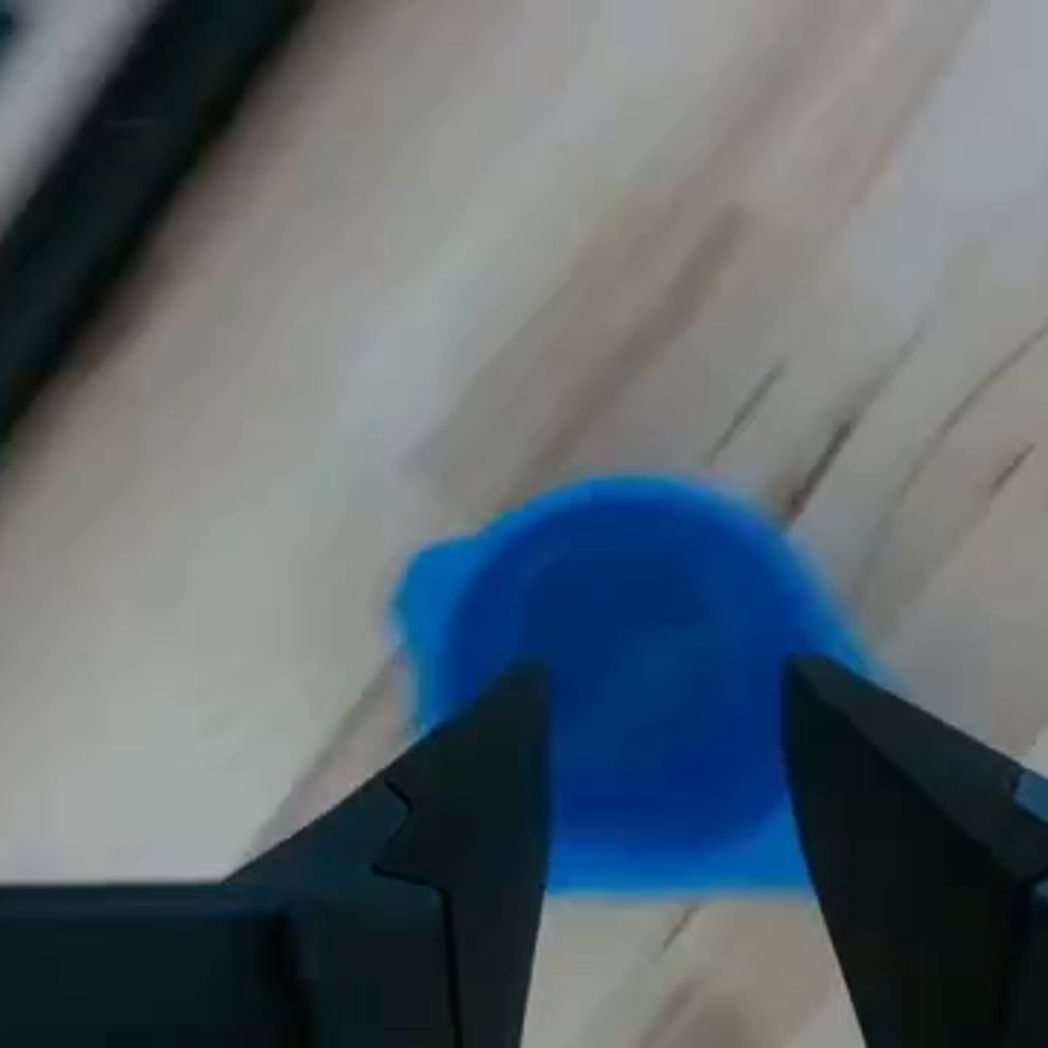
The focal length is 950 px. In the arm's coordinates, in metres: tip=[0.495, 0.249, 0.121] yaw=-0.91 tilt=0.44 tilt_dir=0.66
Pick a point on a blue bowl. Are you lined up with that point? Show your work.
Blue bowl: at (624, 671)
Where the gripper would land: (634, 672)
Gap right in the image ≈ -0.002 m
Gap up in the image ≈ 0.000 m
Image right, in the arm's axes = (cos(yaw), sin(yaw)) = (cos(-0.91), sin(-0.91)) = (0.614, -0.790)
Image up, in the arm's axes = (-sin(yaw), cos(yaw)) = (0.790, 0.614)
Move = gap right × image right + gap up × image up = -0.002 × (0.614, -0.790) + 0.000 × (0.790, 0.614) = (-0.001, 0.002) m
Target = tip + move = (0.495, 0.249) + (-0.001, 0.002) = (0.494, 0.251) m
Length of the move = √((-0.001)² + 0.002²) = 0.002 m
Lined up (within 0.02 m)? 0.002 < 0.02, so yes
